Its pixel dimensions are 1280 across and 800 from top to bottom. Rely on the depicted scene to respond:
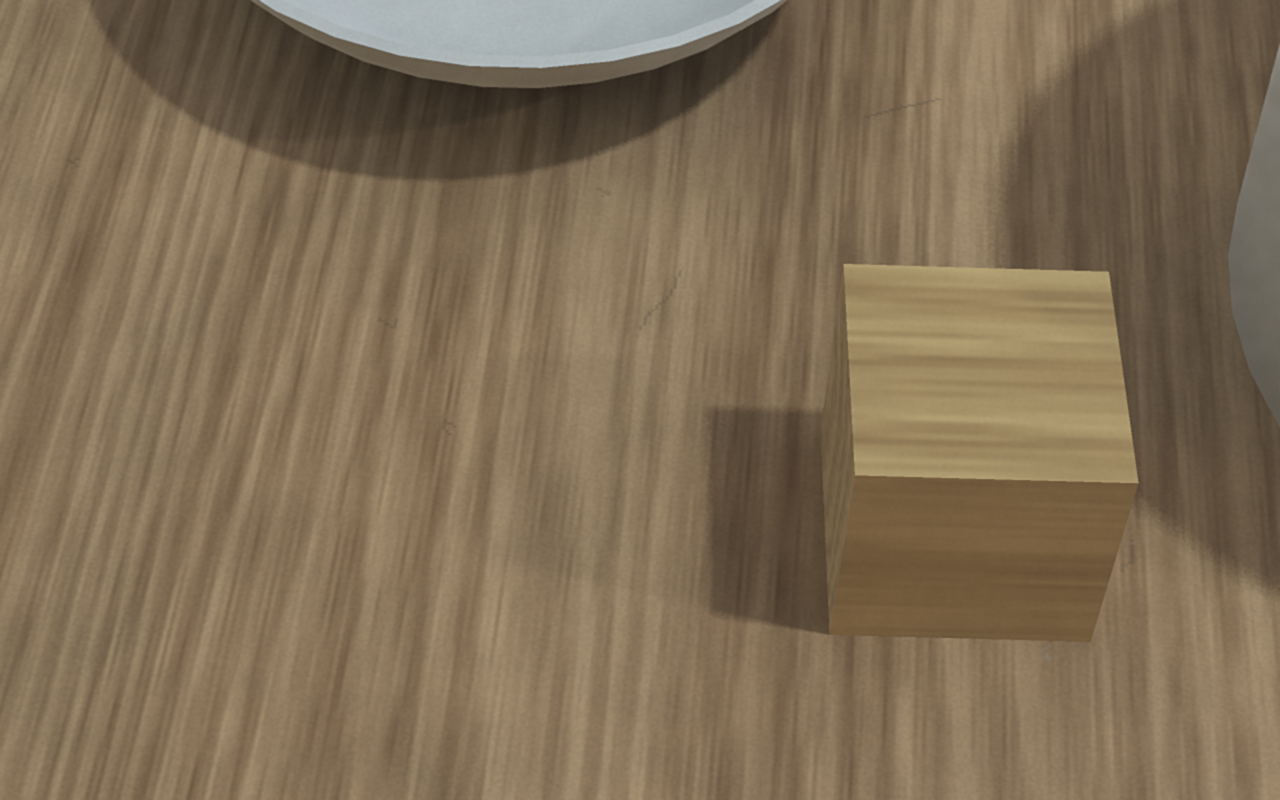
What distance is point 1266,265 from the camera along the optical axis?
46.2 centimetres

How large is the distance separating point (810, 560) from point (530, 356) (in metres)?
0.067

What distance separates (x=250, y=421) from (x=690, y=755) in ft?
0.338

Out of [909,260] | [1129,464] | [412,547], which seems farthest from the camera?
[909,260]

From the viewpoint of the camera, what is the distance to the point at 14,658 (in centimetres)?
42.8

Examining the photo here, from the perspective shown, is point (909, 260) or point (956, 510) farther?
point (909, 260)

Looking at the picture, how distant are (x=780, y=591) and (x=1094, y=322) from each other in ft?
0.231

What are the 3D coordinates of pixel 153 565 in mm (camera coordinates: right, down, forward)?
(-83, 28, 441)

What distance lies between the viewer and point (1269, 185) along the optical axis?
1.502 ft

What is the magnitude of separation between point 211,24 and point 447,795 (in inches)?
7.38

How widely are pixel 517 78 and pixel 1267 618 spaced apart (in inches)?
6.54

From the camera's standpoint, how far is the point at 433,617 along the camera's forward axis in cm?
43.6

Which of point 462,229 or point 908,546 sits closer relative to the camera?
point 908,546

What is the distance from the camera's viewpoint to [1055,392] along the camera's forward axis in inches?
16.30

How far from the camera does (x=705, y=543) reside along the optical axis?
44.8 centimetres

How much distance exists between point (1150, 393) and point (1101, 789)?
0.086m

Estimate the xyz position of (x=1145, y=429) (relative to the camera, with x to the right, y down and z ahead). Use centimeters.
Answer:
(9.1, 0.5, 46.7)

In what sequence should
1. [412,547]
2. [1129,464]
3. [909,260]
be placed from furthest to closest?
[909,260]
[412,547]
[1129,464]

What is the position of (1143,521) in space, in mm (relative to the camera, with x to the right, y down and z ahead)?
(88, 21, 454)

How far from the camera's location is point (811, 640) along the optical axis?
0.436 metres

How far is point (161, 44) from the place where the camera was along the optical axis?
52.2 cm

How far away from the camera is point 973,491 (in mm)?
405
